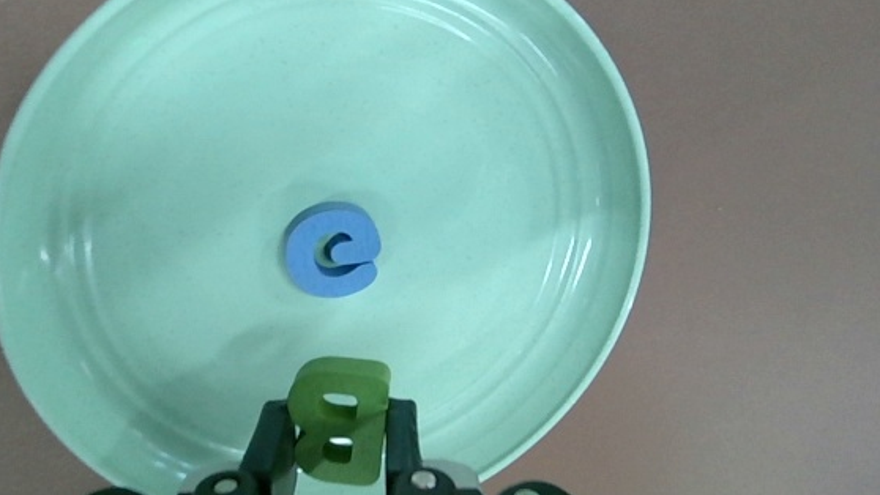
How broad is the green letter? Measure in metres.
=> 0.023 m
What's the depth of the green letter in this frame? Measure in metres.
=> 0.146 m
